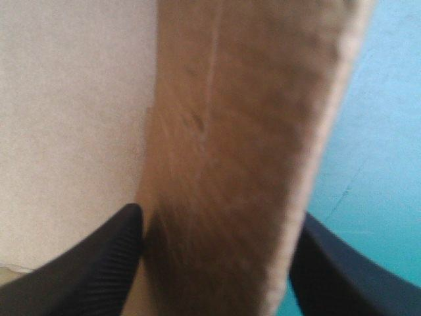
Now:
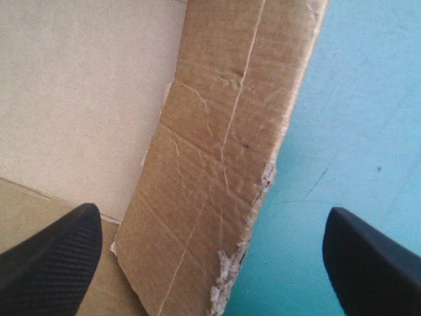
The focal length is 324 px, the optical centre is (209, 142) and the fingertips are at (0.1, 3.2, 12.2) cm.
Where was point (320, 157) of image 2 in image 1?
[339, 172]
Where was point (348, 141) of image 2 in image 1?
[380, 145]
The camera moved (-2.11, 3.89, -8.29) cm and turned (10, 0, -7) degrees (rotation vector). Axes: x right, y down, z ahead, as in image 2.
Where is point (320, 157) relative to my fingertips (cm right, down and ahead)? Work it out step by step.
In image 1: (339, 172)
Lens distortion: small
Without the rotation = (339, 172) rotated by (-10, 0, 7) degrees = (335, 247)
Parallax in y = 247 − 157 = 90 px
Pixels from centre = 247 − 142 = 105 px
Depth = (focal length × move down − pixels from centre × move ahead) / parallax = (324 × 3.89 − 105 × (-8.29)) / 90 = (1260.36 − (-870.45)) / 90 = 2130.81 / 90 = 23.7 cm
Right of the camera = (x − centre x) × depth / focal length = (320 − 209) × 23.7 / 324 = 8.1 cm
Down from the camera = (y − centre y) × depth / focal length = (157 − 142) × 23.7 / 324 = 1.1 cm
Offset = (right, down, depth) − fingertips = (8.1, 1.1, 23.7) − (0.1, 3.2, 12.2) = (8.0, -2.1, 11.5) cm
Is that point where the fingertips would close? no
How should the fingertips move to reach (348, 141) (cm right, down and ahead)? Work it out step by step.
In image 1: (380, 145)
Lens distortion: small
Without the rotation = (380, 145) rotated by (-10, 0, 7) degrees = (379, 224)
Parallax in y = 224 − 141 = 83 px
Pixels from centre = 224 − 142 = 82 px
Depth = (focal length × move down − pixels from centre × move ahead) / parallax = (324 × 3.89 − 82 × (-8.29)) / 83 = (1260.36 − (-679.78)) / 83 = 1940.14 / 83 = 23.4 cm
Right of the camera = (x − centre x) × depth / focal length = (348 − 209) × 23.4 / 324 = 10.0 cm
Down from the camera = (y − centre y) × depth / focal length = (141 − 142) × 23.4 / 324 = -0.1 cm
Offset = (right, down, depth) − fingertips = (10.0, -0.1, 23.4) − (0.1, 3.2, 12.2) = (9.9, -3.3, 11.2) cm
Is that point where the fingertips would close? no
